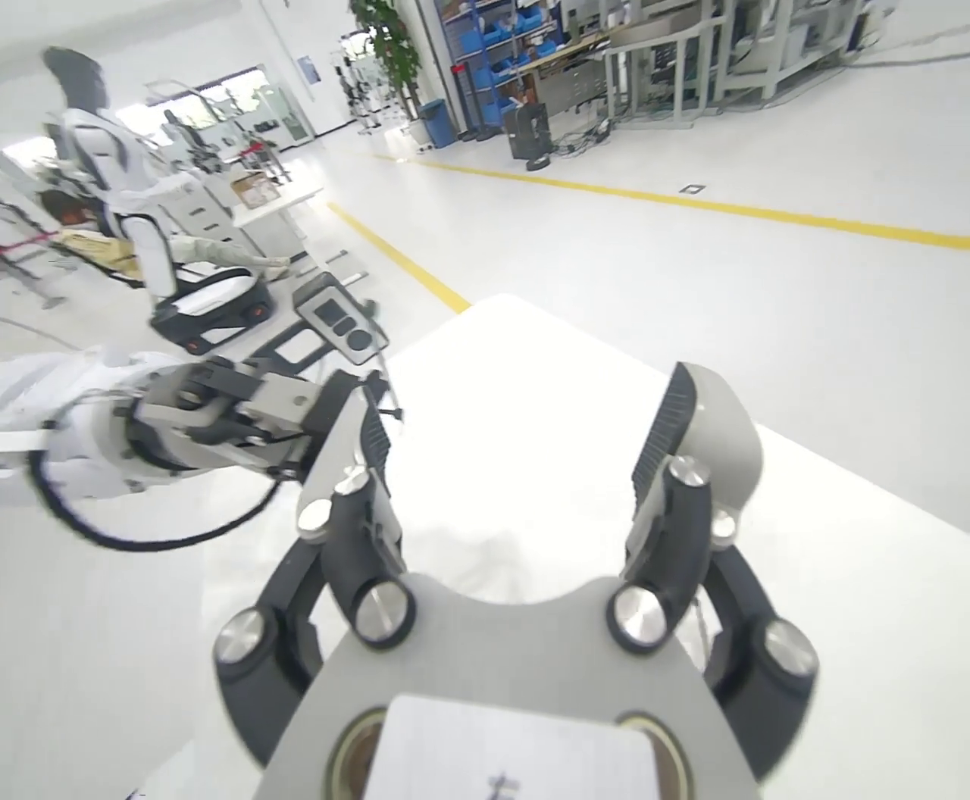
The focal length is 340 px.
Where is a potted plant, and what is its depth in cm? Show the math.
Location: (390, 46)
Edge pixels: (379, 59), (413, 44)
Size in the image = sqrt((413 - 379)**2 + (59 - 44)**2) = 37 px
Actual size ~ 47.6 cm
Distance = focal length * actual size / size in the image = 340 * 47.6 / 37 = 437.4 cm
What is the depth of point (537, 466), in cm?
39.9
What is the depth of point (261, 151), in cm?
470.8
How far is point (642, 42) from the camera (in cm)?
281.6
